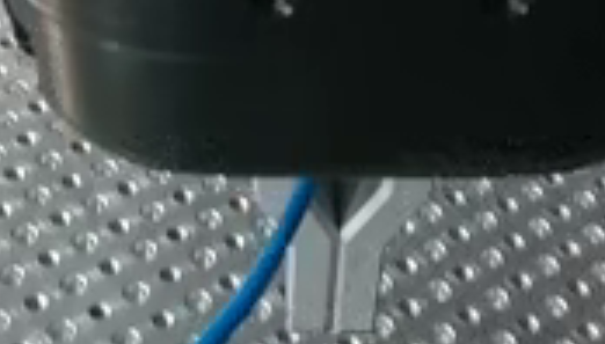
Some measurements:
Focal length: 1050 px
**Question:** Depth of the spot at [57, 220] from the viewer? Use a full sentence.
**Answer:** In camera coordinates, the spot at [57, 220] has a depth of 35.7 centimetres.

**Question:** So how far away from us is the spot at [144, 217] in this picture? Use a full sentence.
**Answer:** The spot at [144, 217] is at a depth of 36.6 centimetres.

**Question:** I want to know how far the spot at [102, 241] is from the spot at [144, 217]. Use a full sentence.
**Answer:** A string stretched from the spot at [102, 241] to the spot at [144, 217] would measure 2.1 centimetres.

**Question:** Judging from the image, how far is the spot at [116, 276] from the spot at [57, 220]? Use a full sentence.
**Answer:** distance from the spot at [116, 276] to the spot at [57, 220] is roughly 3.5 centimetres

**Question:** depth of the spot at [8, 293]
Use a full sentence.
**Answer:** From where the picture was taken, the spot at [8, 293] is about 32.5 centimetres away.

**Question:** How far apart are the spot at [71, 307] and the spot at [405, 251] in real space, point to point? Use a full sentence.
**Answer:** The 3D distance between the spot at [71, 307] and the spot at [405, 251] comes to 11.8 centimetres.

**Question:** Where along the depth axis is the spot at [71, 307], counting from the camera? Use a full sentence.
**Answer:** In this image, the depth of the spot at [71, 307] is roughly 32.5 centimetres.

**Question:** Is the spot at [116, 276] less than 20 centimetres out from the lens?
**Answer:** Nope

